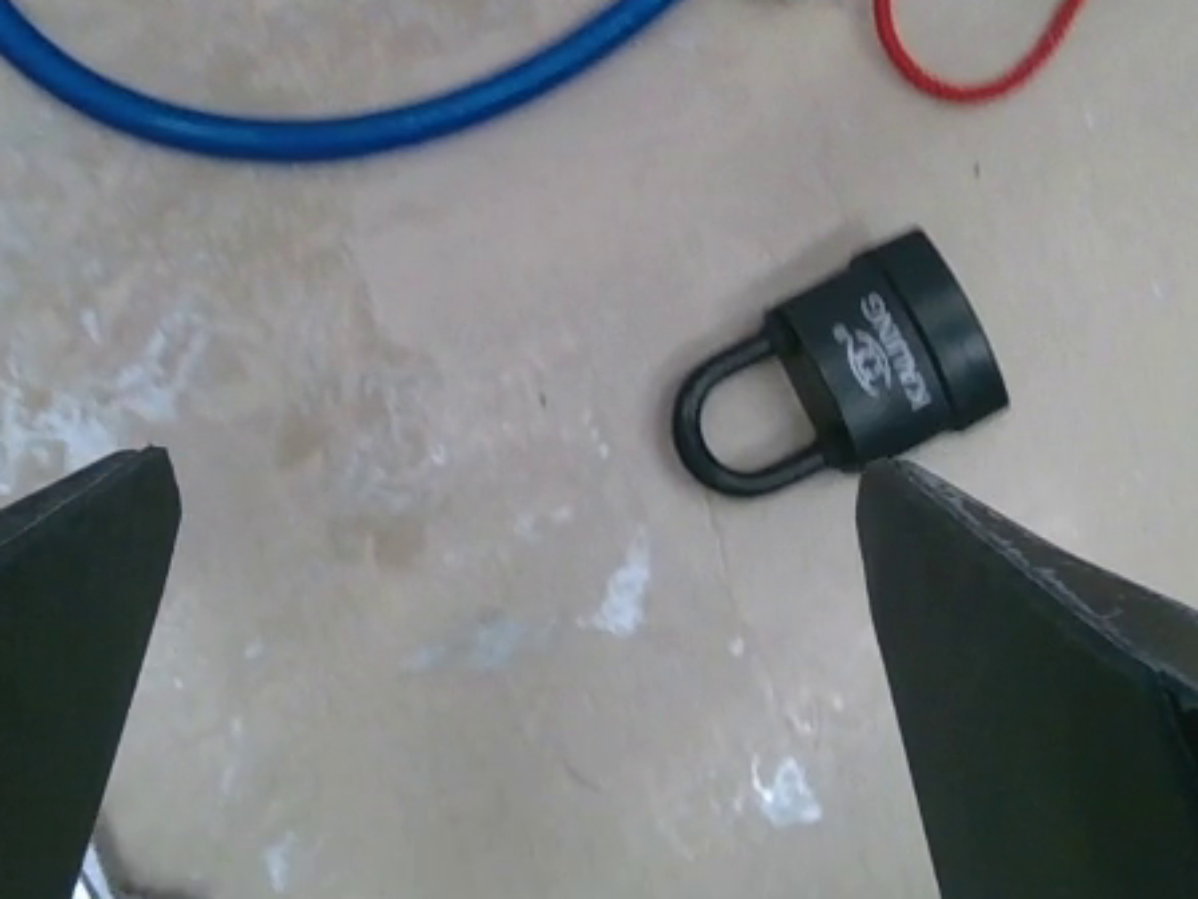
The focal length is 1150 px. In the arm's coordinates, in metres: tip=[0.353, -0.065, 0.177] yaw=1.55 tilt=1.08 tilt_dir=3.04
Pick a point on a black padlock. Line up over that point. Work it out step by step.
Black padlock: pixel (875, 341)
Spot straight below the gripper: (447, 521)
Error right in the image ≈ 0.112 m
Error up in the image ≈ 0.047 m
Image right, in the arm's axes = (cos(yaw), sin(yaw)) = (cos(1.55), sin(1.55)) = (0.021, 1.000)
Image up, in the arm's axes = (-sin(yaw), cos(yaw)) = (-1.000, 0.021)
Move = error right × image right + error up × image up = 0.112 × (0.021, 1.000) + 0.047 × (-1.000, 0.021) = (-0.045, 0.113) m
New position = tip + move = (0.353, -0.065) + (-0.045, 0.113) = (0.308, 0.048) m
Distance to move = √((-0.045)² + 0.113²) = 0.122 m
Lined up already (within 0.02 m)? 0.122 ≥ 0.02, so no
